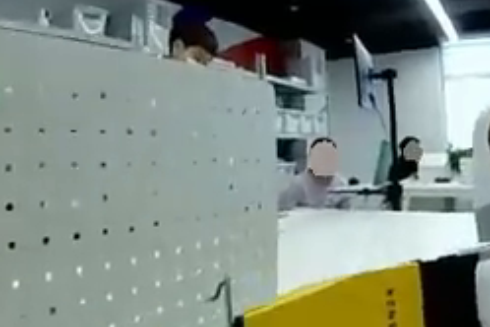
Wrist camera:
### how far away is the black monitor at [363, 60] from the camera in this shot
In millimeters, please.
2040 millimeters

